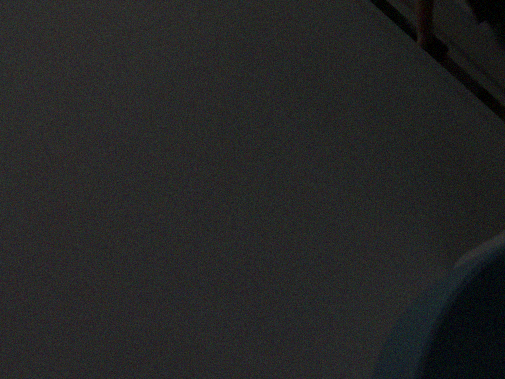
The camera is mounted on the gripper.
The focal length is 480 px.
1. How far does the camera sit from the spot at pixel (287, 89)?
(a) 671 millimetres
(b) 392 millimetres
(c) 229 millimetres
a
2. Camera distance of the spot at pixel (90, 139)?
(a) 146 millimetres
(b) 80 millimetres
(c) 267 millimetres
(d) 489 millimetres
d
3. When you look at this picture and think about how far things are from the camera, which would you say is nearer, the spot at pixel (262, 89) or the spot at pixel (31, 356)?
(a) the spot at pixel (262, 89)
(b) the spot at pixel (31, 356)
b
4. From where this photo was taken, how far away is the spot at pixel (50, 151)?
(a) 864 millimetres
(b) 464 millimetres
b
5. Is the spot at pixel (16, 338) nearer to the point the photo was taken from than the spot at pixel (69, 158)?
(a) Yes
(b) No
a
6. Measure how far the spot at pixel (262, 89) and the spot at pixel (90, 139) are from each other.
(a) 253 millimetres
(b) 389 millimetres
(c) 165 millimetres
a
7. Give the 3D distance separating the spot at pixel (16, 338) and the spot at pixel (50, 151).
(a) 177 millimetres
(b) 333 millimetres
a
